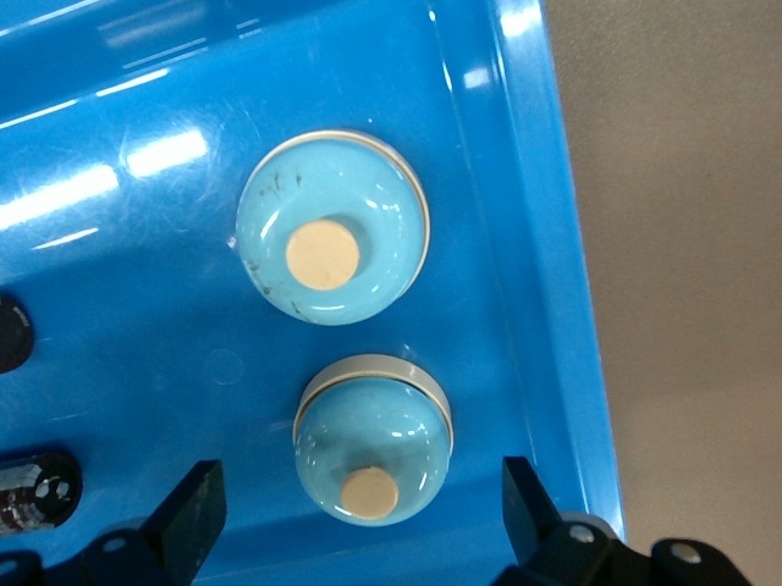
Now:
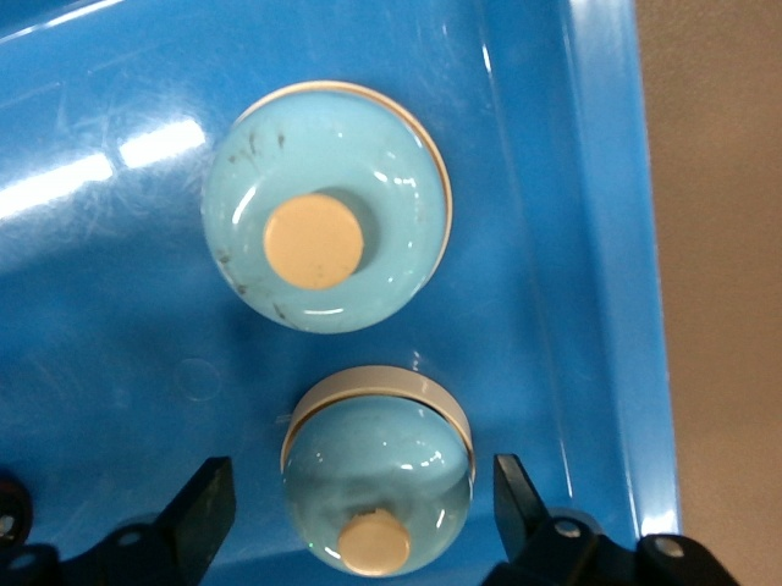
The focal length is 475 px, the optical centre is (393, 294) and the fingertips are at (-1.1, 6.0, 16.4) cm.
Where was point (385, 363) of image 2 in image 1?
[380, 352]
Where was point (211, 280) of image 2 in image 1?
[237, 283]
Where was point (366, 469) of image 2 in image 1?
[363, 437]
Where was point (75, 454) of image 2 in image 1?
[119, 431]
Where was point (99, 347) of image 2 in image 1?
[142, 339]
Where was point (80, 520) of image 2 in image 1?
[122, 489]
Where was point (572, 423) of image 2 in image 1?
[531, 397]
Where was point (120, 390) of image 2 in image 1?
[159, 376]
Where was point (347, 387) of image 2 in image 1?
[348, 371]
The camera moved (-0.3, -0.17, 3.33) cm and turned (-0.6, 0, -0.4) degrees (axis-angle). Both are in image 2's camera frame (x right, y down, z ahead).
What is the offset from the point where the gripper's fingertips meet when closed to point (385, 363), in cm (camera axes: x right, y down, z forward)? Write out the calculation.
Same point in image 1: (380, 352)
Lens distortion: small
Corrected for the turn = (380, 352) rotated by (0.6, 0, 0.4) degrees = (380, 347)
Disparity in y = 347 − 363 = -16 px
Pixels from centre = 347 − 294 = 53 px
Depth = (focal length × move down − pixels from centre × move ahead) / disparity = (475 × (-0.17) − 53 × 3.33) / (-16) = (-80.75 − 176.49) / (-16) = -257.24 / (-16) = 16.1 cm
Right of the camera = (x − centre x) × depth / focal length = (385 − 393) × 16.1 / 475 = -0.3 cm
Down from the camera = (y − centre y) × depth / focal length = (363 − 294) × 16.1 / 475 = 2.3 cm
Offset = (right, down, depth) − fingertips = (-0.3, 2.3, 16.1) − (-1.1, 6.0, 16.4) = (0.8, -3.7, -0.3) cm
Between the fingers? no
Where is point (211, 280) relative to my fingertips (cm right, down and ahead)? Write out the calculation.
Same point in image 1: (237, 283)
Lens distortion: small
Corrected for the turn = (237, 283) rotated by (0.6, 0, 0.4) degrees = (237, 277)
Disparity in x = 237 − 211 = 26 px
Pixels from centre = 237 − 393 = -156 px
Depth = (focal length × move right − pixels from centre × move ahead) / disparity = (475 × (-0.3) − (-156) × 3.33) / 26 = (-142.5 − (-519.48)) / 26 = 376.98 / 26 = 14.5 cm
Right of the camera = (x − centre x) × depth / focal length = (211 − 393) × 14.5 / 475 = -5.6 cm
Down from the camera = (y − centre y) × depth / focal length = (280 − 294) × 14.5 / 475 = -0.4 cm
Offset = (right, down, depth) − fingertips = (-5.6, -0.4, 14.5) − (-1.1, 6.0, 16.4) = (-4.5, -6.4, -1.9) cm
Between the fingers? no
